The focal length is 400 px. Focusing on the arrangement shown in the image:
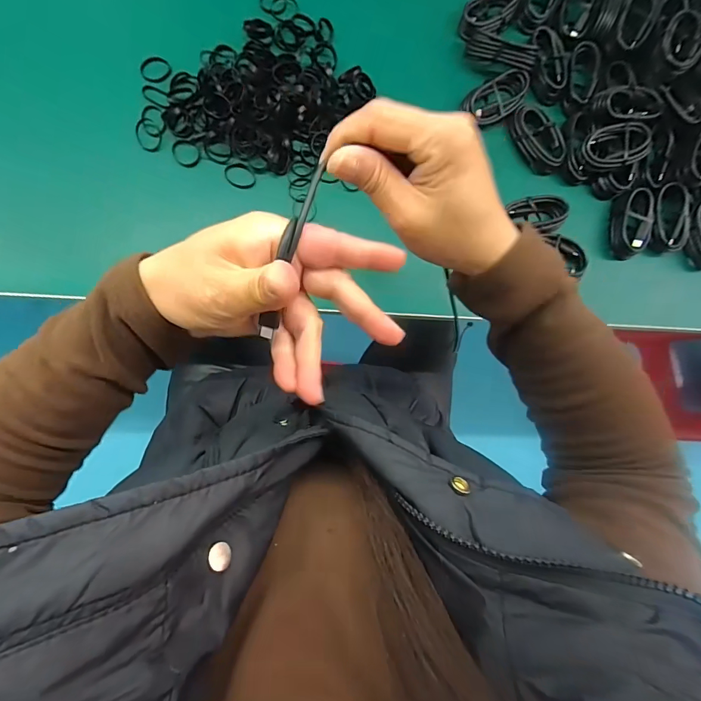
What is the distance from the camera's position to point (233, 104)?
0.362m

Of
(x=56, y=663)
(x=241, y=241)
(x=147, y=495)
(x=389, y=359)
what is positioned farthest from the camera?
(x=389, y=359)

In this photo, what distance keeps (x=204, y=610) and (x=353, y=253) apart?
6.71 inches

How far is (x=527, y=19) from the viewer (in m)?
0.424

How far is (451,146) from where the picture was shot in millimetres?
194

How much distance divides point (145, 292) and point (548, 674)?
24.5 centimetres

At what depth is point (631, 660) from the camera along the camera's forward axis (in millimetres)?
141

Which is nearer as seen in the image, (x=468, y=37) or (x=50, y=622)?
(x=50, y=622)

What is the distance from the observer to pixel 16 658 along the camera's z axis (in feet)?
0.342

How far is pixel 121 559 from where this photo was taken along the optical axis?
120 mm

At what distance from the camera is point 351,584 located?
182mm

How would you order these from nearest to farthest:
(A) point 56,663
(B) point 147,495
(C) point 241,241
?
(A) point 56,663 → (B) point 147,495 → (C) point 241,241

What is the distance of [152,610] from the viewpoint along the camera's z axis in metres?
0.127

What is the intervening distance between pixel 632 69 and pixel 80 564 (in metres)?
0.590

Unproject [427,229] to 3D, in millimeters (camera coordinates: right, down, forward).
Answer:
(43, -67, 220)

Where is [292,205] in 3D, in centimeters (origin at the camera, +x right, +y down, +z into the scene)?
(-5.7, -14.4, 39.3)

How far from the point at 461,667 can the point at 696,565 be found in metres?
0.184

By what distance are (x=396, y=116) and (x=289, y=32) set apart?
301 mm

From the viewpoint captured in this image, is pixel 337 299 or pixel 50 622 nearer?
pixel 50 622

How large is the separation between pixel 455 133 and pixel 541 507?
18.7cm

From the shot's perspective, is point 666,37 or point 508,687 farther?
point 666,37

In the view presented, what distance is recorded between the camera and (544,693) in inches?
5.60

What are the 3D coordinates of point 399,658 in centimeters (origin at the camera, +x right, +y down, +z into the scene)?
(2.0, 12.5, 16.1)
